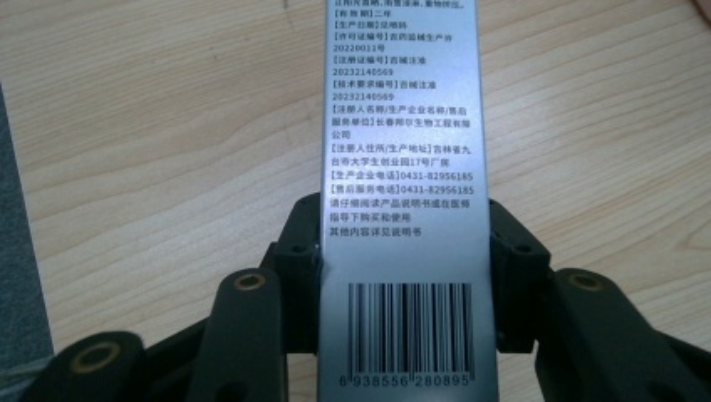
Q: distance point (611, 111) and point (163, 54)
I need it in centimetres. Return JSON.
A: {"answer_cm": 22.7}
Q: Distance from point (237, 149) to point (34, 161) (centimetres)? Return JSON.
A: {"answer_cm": 10.1}
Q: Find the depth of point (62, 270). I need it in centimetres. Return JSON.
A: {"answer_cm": 16.8}
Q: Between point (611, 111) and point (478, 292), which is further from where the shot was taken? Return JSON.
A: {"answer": "point (611, 111)"}
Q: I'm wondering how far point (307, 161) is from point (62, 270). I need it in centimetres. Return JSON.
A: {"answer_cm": 12.5}
